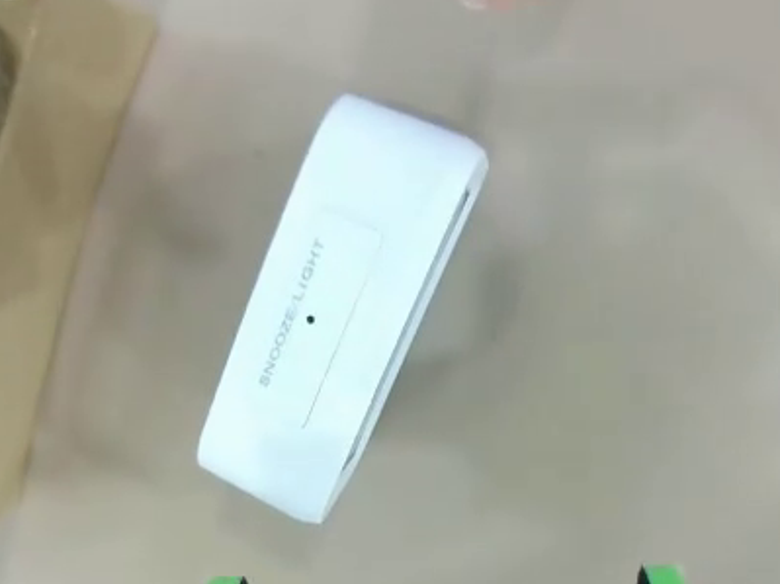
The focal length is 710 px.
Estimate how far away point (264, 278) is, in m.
0.209
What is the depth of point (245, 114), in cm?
26.7
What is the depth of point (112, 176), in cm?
27.7
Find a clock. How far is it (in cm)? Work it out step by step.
Pixel: (341, 352)
Opposite edges: (250, 493), (417, 118)
Size in the image = sqrt((417 - 250)**2 + (493 - 118)**2) = 411 px
Actual size ~ 13.0 cm
Depth = focal length * actual size / size in the image = 710 * 13.0 / 411 = 22.5 cm
